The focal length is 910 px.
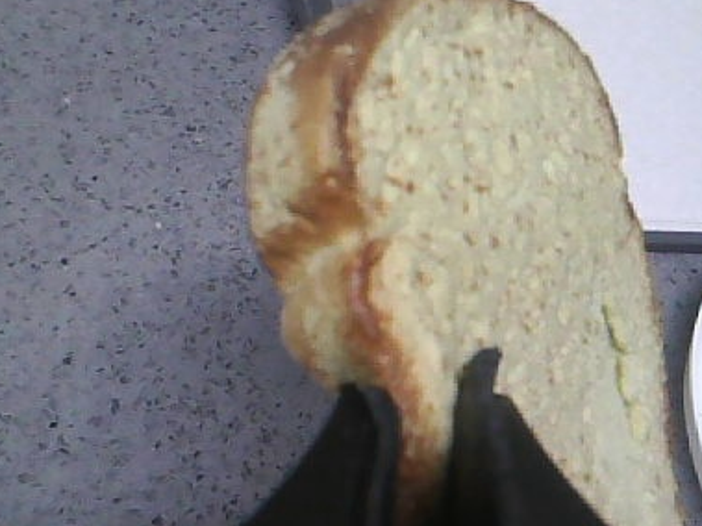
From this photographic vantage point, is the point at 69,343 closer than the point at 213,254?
Yes

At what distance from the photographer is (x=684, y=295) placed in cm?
34.0

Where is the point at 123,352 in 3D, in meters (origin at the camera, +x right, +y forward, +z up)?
(-0.068, 0.284, -0.027)

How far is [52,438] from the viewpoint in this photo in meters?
0.267

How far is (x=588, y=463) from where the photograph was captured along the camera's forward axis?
0.147 metres

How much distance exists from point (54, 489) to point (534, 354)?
169 mm

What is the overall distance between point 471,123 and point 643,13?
1.018 feet

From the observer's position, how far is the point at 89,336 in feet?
0.933

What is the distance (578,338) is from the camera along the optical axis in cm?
15.1

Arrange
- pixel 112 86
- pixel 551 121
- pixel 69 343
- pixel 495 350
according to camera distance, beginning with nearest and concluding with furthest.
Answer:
pixel 495 350
pixel 551 121
pixel 69 343
pixel 112 86

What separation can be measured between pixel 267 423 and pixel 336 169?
17.7 cm

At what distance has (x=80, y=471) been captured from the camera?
0.264 m

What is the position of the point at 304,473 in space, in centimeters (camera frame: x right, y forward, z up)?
(-0.5, 9.7, -2.2)

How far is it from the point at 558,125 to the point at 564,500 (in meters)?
0.083

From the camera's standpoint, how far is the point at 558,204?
0.153 m

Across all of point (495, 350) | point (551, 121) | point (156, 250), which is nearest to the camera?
point (495, 350)

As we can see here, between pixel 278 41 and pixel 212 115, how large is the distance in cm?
4.7

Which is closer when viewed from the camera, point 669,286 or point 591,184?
point 591,184

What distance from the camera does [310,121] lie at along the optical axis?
12.1 centimetres

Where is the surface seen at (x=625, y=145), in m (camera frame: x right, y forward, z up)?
(0.113, 0.366, 0.049)

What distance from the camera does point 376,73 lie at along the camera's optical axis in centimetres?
12.5

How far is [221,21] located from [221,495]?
18.5 cm

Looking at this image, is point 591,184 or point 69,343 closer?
point 591,184
